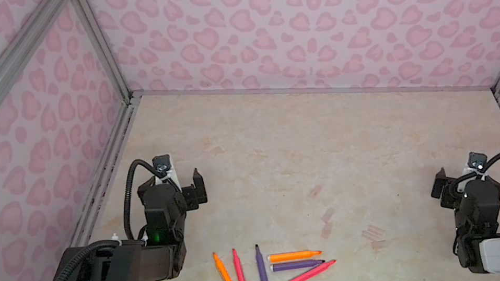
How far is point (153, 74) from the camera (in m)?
1.21
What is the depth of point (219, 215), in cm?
97.3
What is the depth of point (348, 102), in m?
1.21
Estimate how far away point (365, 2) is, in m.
1.04
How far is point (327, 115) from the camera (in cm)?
118.0
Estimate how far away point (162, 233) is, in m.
0.72
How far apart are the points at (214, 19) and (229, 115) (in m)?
0.29
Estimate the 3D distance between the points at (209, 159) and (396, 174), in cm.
51.0
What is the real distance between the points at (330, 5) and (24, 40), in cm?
70.5
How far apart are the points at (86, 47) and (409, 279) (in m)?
1.01
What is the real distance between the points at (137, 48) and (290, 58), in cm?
44.9
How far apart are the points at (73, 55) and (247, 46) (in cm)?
45.5
